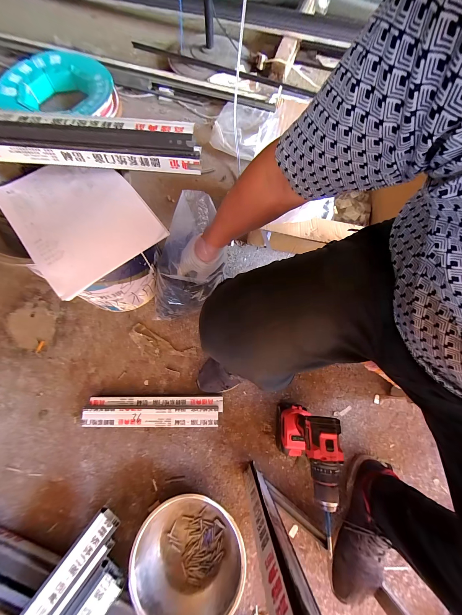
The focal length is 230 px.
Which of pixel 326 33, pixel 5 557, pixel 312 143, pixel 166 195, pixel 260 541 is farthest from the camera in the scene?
pixel 326 33

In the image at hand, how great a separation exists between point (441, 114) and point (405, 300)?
209 mm

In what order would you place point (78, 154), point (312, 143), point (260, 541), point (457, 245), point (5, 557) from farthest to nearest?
point (5, 557), point (78, 154), point (260, 541), point (312, 143), point (457, 245)

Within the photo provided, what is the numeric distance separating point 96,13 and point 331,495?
204.1cm

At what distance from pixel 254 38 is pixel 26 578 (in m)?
2.099

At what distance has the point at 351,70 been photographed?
0.573 feet

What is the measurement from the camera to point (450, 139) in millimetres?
137

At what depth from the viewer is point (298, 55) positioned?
114.5 cm

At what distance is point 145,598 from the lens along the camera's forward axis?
462 millimetres

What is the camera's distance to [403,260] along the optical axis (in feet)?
0.973

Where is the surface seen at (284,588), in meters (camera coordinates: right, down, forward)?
(0.054, 0.285, 0.231)

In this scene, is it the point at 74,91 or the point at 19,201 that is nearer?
the point at 19,201

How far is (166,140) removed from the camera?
15.36 inches

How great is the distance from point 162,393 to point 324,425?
432 mm

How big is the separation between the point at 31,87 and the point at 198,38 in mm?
786

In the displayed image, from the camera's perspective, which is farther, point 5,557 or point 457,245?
point 5,557

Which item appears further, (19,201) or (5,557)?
(5,557)

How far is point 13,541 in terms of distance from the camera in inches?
19.85

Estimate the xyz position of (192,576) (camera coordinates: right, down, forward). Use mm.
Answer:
(-86, 609, 514)

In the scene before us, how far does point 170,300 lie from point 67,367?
35.9 cm

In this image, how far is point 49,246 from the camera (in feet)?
1.283

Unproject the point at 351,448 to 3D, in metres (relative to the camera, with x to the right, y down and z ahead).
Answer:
(0.322, 0.378, 0.610)

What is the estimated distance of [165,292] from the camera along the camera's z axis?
2.030ft
